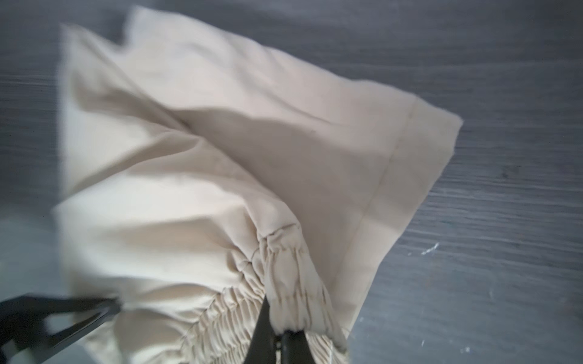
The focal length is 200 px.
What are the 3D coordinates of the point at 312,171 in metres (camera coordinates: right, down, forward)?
(0.014, -0.007, 0.144)

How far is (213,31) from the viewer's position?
14.0cm

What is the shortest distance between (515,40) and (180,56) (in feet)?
0.66

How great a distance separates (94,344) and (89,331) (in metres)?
0.03

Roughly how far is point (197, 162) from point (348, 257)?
0.12 metres

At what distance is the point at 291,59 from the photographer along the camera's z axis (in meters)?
0.14

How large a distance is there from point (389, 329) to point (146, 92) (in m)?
0.25

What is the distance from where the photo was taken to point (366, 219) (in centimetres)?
14.4

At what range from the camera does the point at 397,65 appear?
5.01 inches

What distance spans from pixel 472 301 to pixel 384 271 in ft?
0.18

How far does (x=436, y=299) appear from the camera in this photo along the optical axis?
0.476 feet

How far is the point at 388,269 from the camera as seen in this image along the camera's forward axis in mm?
149

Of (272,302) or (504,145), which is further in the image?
(504,145)

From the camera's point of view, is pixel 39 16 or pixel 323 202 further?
pixel 39 16

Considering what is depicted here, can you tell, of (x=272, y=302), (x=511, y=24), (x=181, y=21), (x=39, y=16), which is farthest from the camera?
(x=39, y=16)

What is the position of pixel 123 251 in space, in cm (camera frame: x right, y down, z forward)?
(-13.8, 5.3, 16.1)

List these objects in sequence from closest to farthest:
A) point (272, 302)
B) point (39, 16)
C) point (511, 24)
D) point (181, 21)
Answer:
point (272, 302), point (511, 24), point (181, 21), point (39, 16)

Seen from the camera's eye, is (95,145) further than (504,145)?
Yes

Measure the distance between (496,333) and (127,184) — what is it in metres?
0.27

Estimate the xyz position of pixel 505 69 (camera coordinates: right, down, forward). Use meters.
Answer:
(0.117, -0.058, 0.118)

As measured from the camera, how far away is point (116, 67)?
156 mm

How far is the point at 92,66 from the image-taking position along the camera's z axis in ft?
0.53

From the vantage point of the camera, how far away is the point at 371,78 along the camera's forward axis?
0.13m
